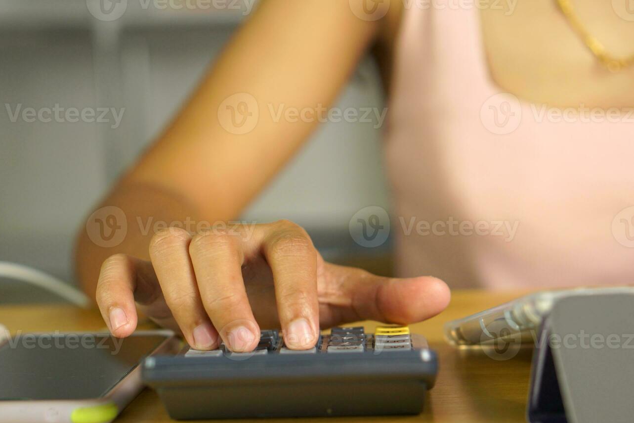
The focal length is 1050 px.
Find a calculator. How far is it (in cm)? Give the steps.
Location: (299, 376)
Edges: (148, 385), (436, 368)
Size in pixels = √((436 − 148)² + (385 − 368)²) = 289 px
Real size ≈ 9.7 cm
Depth = focal length × real size / size in pixels = 1050 × 9.7 / 289 = 35.2 cm
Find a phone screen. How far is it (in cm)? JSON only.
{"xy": [47, 368], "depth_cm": 40.2}
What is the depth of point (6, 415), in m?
0.359
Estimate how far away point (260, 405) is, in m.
0.359
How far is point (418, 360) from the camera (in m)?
0.342
